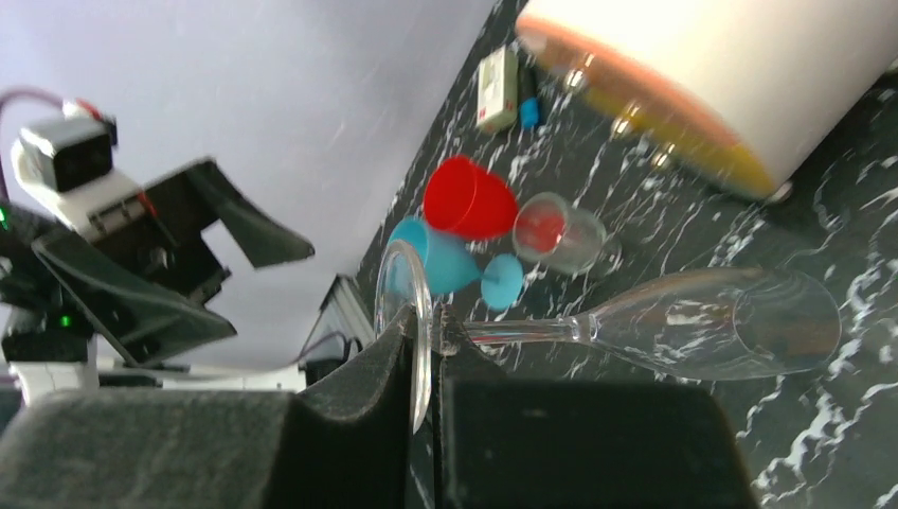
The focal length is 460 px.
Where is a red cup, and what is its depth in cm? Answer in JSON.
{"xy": [450, 206], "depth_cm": 53.1}
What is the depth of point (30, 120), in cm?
60.6
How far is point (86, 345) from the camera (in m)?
0.407
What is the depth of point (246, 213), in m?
0.367
